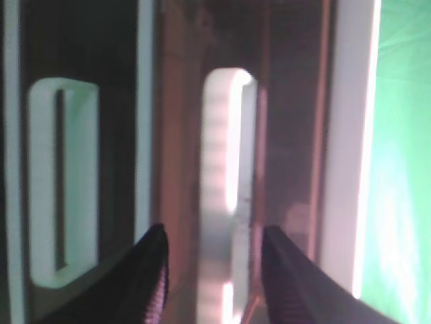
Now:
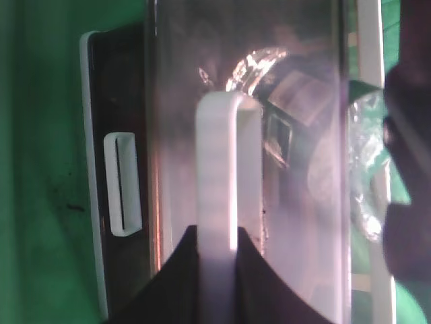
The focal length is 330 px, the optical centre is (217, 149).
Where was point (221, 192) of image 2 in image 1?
moved
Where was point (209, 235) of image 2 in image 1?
moved
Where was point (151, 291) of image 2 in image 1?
on the gripper
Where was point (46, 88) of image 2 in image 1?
out of view
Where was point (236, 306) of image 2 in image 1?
on the gripper
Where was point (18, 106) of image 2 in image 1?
out of view
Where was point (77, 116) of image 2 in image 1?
out of view
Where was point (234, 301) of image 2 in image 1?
on the gripper
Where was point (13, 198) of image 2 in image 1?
out of view
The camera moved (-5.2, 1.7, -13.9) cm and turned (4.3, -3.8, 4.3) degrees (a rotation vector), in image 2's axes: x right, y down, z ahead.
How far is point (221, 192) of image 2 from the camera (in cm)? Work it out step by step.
In image 1: it moved, so can't triangulate
Depth by eye ≈ 9.2 cm
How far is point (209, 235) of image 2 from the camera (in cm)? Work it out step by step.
In image 1: it moved, so can't triangulate
Depth by eye ≈ 9.4 cm
